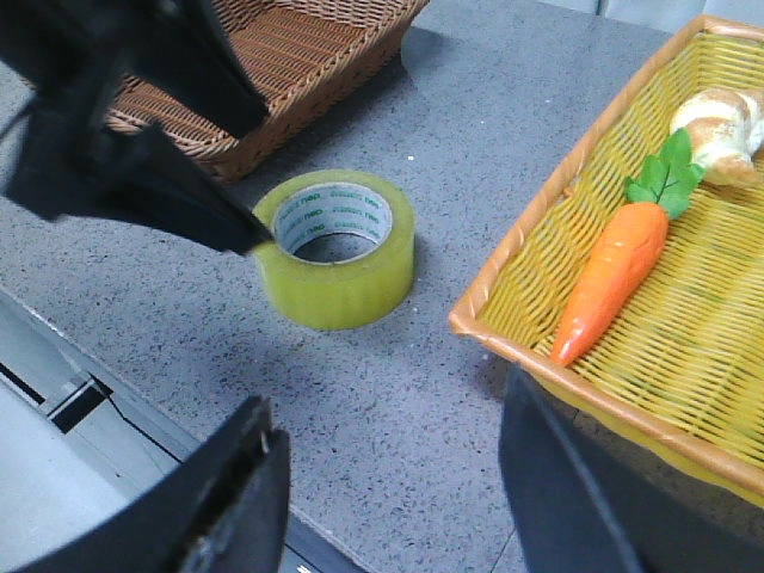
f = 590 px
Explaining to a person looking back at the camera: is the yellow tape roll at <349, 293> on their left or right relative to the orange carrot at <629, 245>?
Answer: right
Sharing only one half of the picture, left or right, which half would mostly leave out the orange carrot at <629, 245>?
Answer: left
